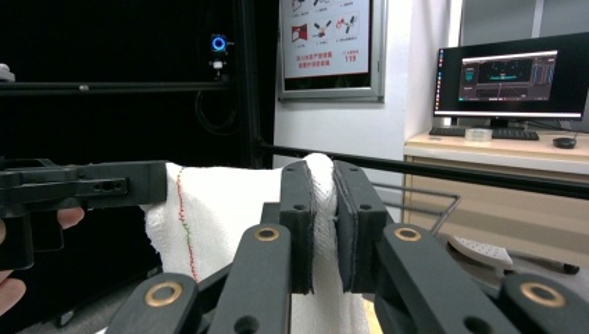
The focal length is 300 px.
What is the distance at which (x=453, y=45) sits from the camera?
1694mm

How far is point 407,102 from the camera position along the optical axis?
1335 millimetres

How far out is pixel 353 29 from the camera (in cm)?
138.4

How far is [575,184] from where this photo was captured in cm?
81.0

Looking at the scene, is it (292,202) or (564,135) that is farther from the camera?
(564,135)

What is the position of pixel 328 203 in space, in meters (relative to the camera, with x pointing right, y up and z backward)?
(0.011, -0.012, -0.095)

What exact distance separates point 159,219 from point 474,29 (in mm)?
1974

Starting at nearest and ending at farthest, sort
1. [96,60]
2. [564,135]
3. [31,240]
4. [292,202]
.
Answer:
[292,202], [31,240], [96,60], [564,135]

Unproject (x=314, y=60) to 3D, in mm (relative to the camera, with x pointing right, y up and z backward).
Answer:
(106, 542, -1541)

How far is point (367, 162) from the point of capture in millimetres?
1176

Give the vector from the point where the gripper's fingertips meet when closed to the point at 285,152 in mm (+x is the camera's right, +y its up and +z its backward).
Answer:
(-49, 75, -1331)

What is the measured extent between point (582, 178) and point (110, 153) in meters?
1.731

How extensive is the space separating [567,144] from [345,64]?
36.67 inches

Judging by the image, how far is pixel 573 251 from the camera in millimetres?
1109

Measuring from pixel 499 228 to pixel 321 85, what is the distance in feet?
3.366

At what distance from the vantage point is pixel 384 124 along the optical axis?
1405 mm

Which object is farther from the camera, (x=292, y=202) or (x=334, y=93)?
(x=334, y=93)

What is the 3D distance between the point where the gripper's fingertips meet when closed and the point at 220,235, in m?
0.055

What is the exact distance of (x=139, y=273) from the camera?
5.144 feet

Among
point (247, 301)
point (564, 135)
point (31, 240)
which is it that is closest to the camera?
point (247, 301)

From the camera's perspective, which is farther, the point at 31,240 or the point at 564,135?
the point at 564,135

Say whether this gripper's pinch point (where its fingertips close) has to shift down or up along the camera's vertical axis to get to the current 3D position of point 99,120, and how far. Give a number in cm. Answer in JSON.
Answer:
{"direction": "up", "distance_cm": 18.5}

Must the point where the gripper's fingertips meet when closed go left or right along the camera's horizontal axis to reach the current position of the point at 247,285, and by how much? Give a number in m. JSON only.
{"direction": "left", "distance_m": 0.017}

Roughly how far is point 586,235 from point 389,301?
1.453 m

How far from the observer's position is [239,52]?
1436mm

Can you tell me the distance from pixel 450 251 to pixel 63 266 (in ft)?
6.593

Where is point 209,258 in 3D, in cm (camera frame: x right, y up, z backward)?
(-4.2, -4.5, -14.8)
